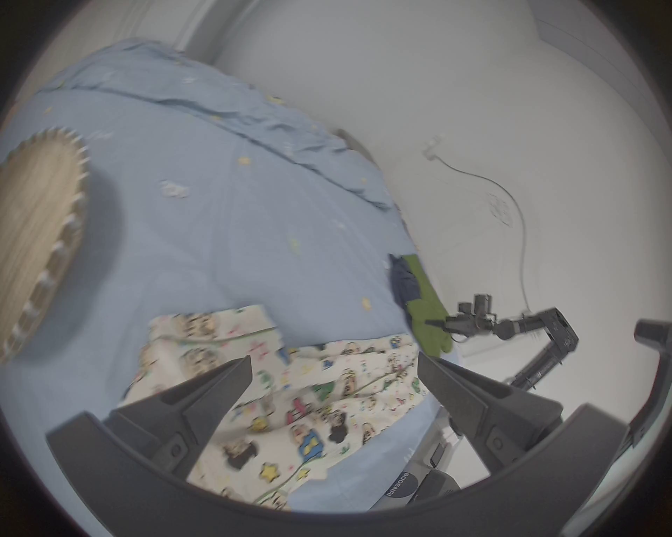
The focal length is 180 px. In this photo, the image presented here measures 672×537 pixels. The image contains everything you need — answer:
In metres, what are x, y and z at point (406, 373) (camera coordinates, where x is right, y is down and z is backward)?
(0.173, 0.255, -0.388)

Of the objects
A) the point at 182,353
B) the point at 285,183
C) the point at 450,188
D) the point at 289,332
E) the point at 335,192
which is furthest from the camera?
the point at 450,188

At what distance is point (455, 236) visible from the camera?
3.073 feet

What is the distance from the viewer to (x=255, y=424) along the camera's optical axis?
0.162 meters

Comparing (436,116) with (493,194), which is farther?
(436,116)

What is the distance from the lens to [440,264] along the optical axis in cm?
98.5

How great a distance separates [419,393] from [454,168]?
1255 mm

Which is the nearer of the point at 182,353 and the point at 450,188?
the point at 182,353

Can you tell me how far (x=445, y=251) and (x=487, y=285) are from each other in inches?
12.17

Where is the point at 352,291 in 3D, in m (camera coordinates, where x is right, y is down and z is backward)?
(0.041, 0.053, -0.430)

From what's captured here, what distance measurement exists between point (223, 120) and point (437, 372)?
629mm

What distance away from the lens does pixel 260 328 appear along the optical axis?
0.771 ft

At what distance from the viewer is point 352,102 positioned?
1.143 metres

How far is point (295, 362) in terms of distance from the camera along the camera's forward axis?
0.219 meters

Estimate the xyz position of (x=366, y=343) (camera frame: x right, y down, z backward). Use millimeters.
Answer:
(63, 152, -349)

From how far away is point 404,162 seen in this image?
1.241m

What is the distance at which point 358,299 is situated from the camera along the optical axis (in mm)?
432

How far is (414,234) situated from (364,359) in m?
1.020

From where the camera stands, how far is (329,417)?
0.200 metres

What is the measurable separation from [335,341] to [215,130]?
56.2 cm

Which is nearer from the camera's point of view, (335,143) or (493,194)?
(335,143)

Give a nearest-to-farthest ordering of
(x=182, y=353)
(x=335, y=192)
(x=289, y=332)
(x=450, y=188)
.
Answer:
(x=182, y=353), (x=289, y=332), (x=335, y=192), (x=450, y=188)

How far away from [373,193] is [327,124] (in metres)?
1.027
